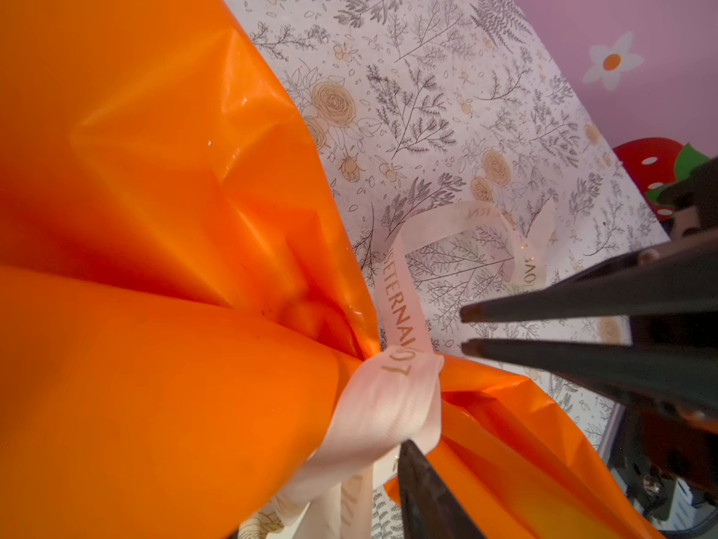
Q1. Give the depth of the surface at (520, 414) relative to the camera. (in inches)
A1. About 7.3 inches.

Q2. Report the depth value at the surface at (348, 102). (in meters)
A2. About 0.258 meters.

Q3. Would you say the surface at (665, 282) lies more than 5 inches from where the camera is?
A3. Nope.

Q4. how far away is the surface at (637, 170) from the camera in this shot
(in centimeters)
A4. About 52.5 centimeters.

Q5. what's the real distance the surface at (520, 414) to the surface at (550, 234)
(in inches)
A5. About 8.9 inches.

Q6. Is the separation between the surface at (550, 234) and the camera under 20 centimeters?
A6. Nope.

